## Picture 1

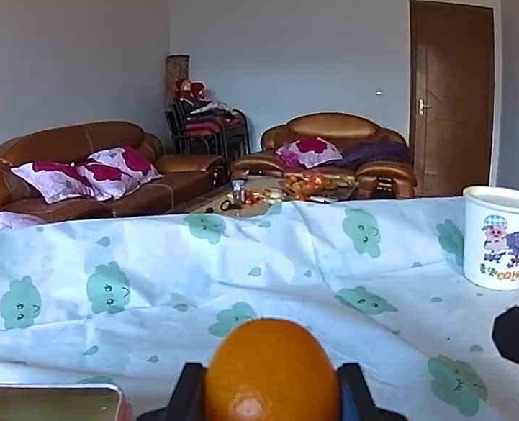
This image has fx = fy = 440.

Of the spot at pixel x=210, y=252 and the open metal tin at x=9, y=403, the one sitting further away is the spot at pixel x=210, y=252.
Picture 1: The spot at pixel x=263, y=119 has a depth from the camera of 15 ft.
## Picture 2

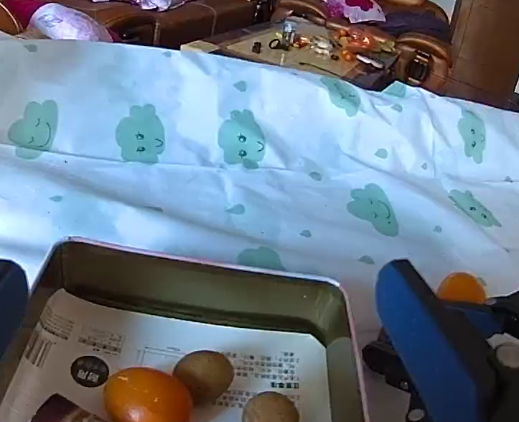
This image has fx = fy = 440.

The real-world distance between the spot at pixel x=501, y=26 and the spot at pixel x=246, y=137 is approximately 14 ft.
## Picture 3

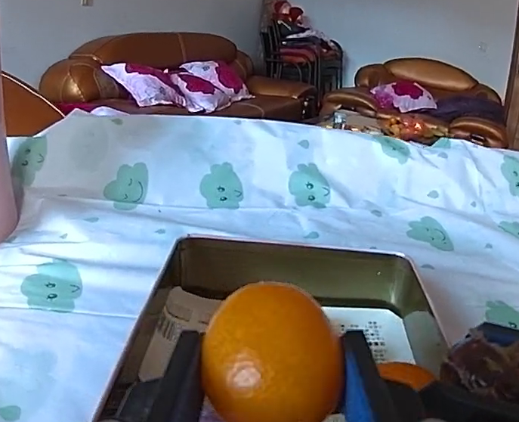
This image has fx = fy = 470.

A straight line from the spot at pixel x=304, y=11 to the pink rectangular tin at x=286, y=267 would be 16 ft long.
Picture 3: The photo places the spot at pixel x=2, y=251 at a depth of 1 ft.
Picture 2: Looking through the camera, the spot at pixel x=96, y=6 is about 6 ft away.
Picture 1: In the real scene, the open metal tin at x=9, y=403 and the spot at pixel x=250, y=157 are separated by 12 ft, point to point.
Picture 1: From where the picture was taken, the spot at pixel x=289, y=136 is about 13 ft away.
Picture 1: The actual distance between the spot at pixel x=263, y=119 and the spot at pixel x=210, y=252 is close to 14 ft.
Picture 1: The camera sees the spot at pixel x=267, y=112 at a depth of 15 ft.
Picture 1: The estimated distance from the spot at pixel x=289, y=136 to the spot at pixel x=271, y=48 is 3 ft.
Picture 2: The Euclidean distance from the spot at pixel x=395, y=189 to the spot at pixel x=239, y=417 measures 1 ft.
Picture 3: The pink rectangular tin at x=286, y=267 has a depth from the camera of 1 ft.
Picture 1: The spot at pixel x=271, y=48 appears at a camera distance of 14 ft.
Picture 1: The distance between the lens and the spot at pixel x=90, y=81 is 11 ft.
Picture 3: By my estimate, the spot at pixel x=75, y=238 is 1 ft from the camera.
